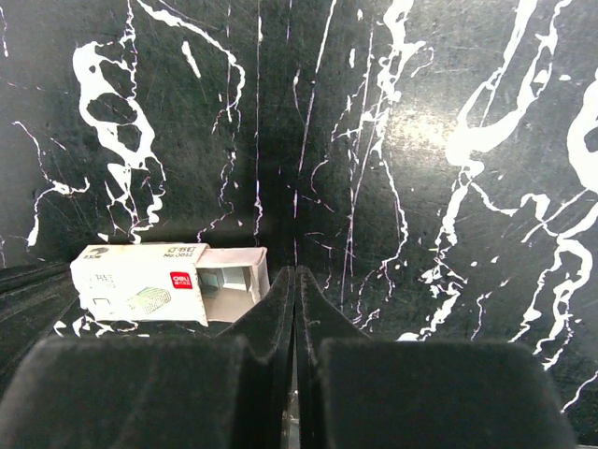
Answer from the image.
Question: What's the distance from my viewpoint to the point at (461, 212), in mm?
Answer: I'd estimate 142mm.

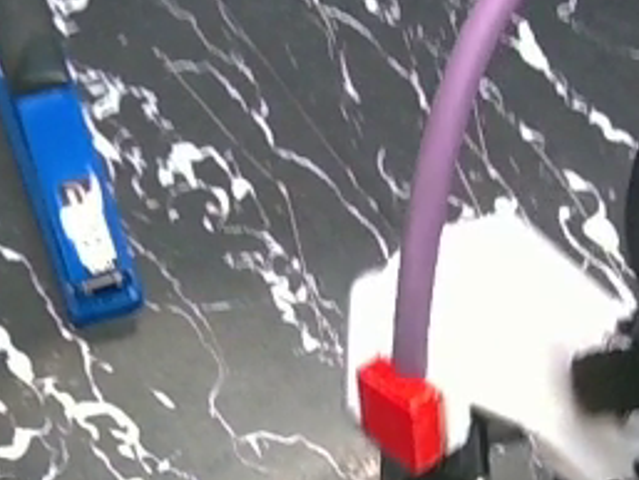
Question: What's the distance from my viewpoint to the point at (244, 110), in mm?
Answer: I'd estimate 478mm.

